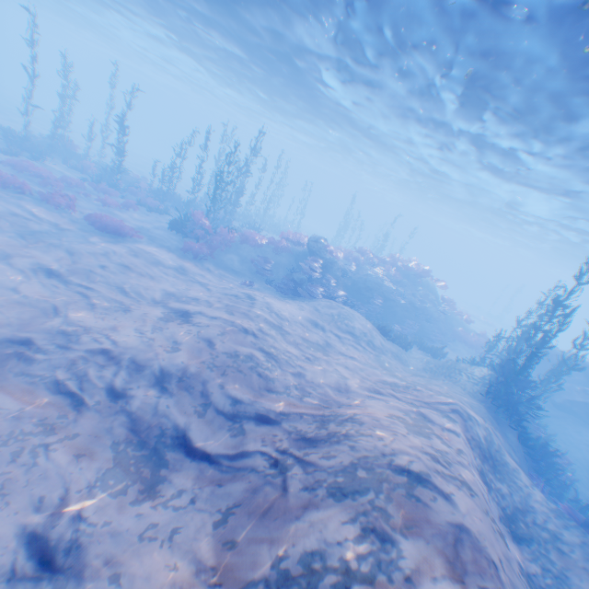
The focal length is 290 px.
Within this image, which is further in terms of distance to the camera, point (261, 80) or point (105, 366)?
point (261, 80)

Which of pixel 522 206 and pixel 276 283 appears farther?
pixel 522 206

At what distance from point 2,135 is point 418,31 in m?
28.5

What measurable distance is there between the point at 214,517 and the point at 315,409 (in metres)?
3.23

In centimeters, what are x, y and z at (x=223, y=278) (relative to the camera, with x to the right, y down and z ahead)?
(-394, -89, 1628)

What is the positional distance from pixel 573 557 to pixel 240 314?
10574 mm

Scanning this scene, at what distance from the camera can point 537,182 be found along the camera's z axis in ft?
63.6

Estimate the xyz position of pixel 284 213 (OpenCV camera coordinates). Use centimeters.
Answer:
(-193, -1612, 5897)

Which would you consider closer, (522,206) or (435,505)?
(435,505)

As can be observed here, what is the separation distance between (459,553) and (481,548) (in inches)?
14.1

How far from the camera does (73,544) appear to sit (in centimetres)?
407

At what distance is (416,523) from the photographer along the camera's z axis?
150 inches

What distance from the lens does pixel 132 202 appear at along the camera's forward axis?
2025 centimetres

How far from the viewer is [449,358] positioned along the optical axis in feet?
68.3

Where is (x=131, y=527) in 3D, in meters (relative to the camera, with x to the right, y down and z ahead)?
(-2.43, 3.47, 4.38)

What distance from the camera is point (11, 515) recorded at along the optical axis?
162 inches

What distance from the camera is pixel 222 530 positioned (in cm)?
424

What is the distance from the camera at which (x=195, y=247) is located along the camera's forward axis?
55.9ft

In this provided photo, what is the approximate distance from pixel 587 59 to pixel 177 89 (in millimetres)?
72631

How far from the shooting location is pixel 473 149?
62.4ft

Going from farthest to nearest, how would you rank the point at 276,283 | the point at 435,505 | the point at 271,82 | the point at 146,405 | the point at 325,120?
1. the point at 325,120
2. the point at 271,82
3. the point at 276,283
4. the point at 146,405
5. the point at 435,505

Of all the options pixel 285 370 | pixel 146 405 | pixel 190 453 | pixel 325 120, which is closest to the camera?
pixel 190 453

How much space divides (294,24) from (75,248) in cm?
1459
